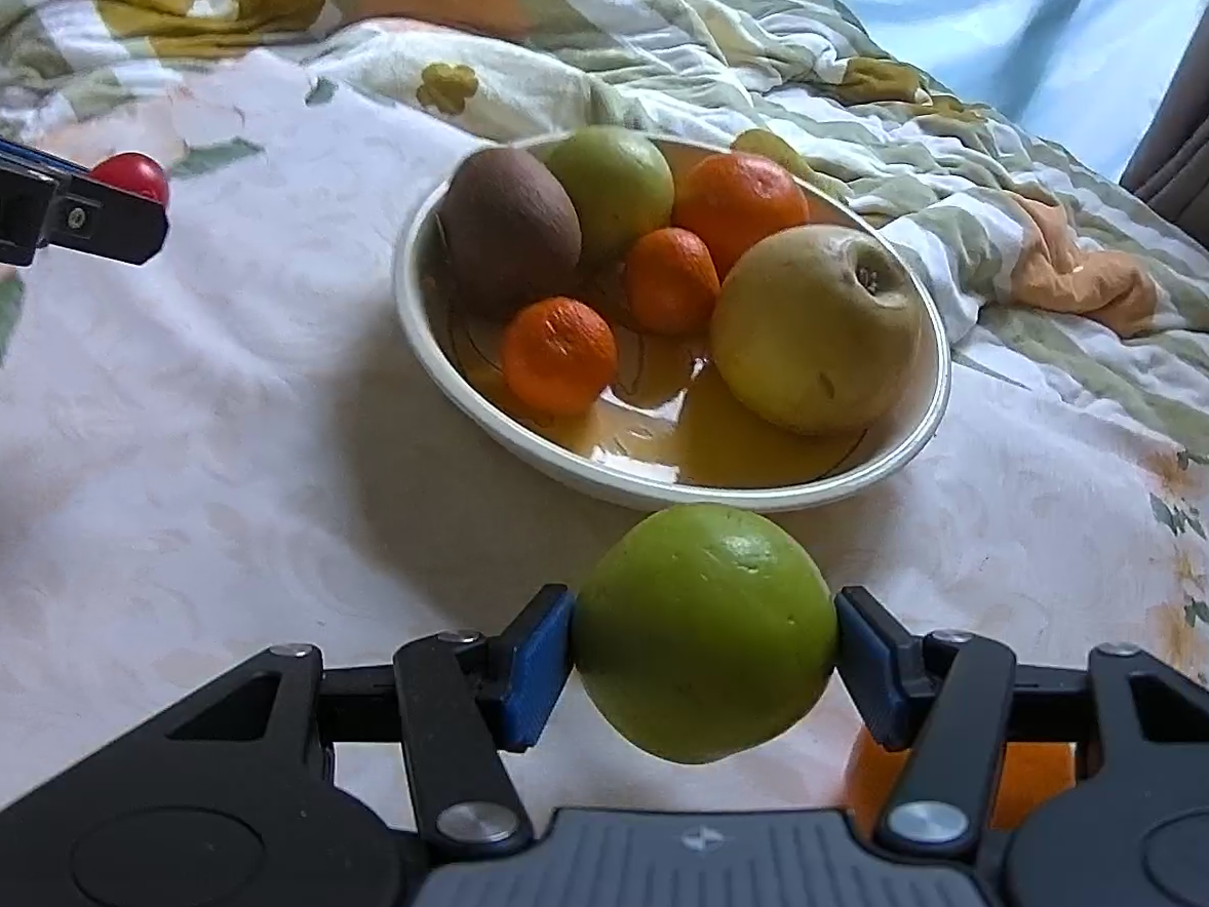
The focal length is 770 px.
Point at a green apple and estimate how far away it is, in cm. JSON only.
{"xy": [708, 620], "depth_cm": 11.6}
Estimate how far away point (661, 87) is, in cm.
79.8
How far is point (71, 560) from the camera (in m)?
0.164
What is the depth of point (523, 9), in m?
0.808
